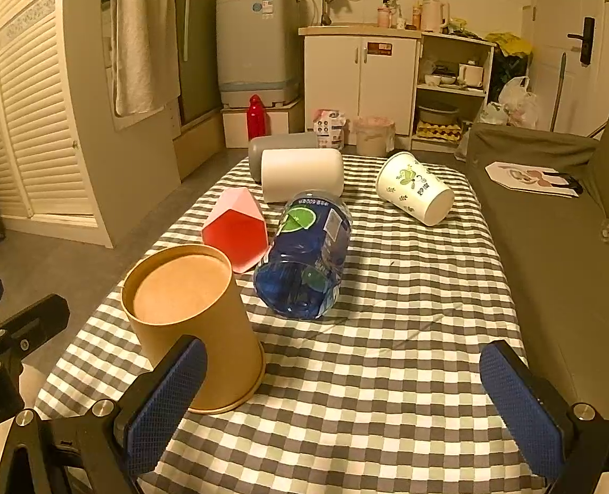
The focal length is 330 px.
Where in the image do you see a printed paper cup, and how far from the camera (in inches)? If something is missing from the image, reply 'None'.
(414, 188), 14.2 inches

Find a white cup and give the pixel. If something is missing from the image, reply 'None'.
(302, 174)

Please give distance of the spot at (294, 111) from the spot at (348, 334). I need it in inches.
78.9 inches.

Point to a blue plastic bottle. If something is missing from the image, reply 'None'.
(307, 253)

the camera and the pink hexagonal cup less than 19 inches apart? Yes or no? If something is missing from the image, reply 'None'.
Yes.

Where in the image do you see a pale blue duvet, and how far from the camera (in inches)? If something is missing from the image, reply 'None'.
None

